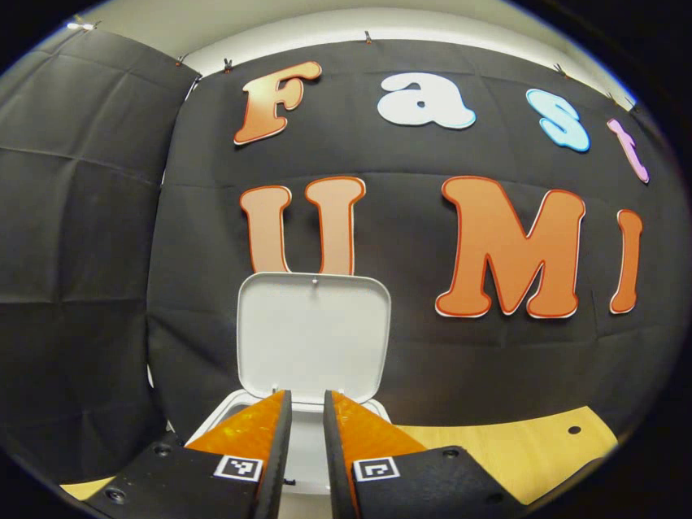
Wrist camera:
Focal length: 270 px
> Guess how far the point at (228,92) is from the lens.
~73.0 centimeters
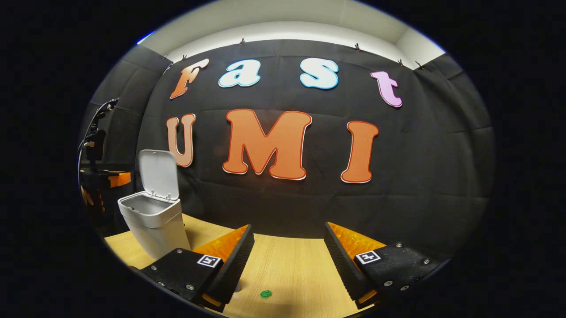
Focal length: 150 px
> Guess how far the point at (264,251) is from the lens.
~49.9 centimeters
